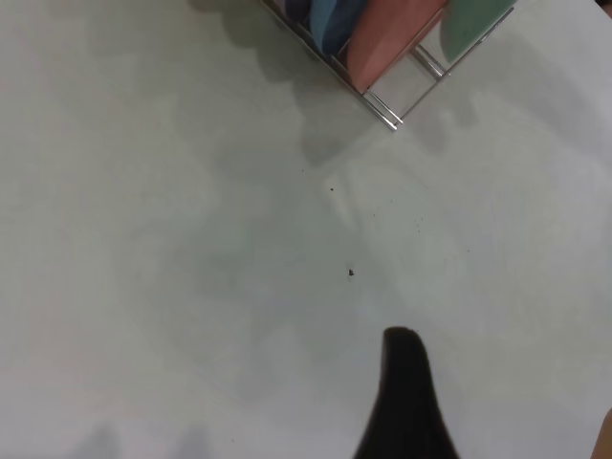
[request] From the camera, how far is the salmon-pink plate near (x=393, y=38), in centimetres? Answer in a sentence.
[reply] From where the picture was taken, the salmon-pink plate near (x=393, y=38) is about 36.6 cm away.
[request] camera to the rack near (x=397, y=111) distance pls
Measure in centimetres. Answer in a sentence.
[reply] The camera sees the rack near (x=397, y=111) at a depth of 50.0 cm.
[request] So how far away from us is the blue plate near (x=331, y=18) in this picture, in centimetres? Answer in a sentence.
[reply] The image puts the blue plate near (x=331, y=18) at a depth of 38.1 cm.
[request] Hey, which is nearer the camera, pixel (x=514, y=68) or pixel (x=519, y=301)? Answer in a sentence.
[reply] Looking at pixel (x=514, y=68) and pixel (x=519, y=301), the camera sits closer to pixel (x=519, y=301).
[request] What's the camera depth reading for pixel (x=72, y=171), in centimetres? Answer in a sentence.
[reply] The range from the camera to pixel (x=72, y=171) is 36.2 cm.
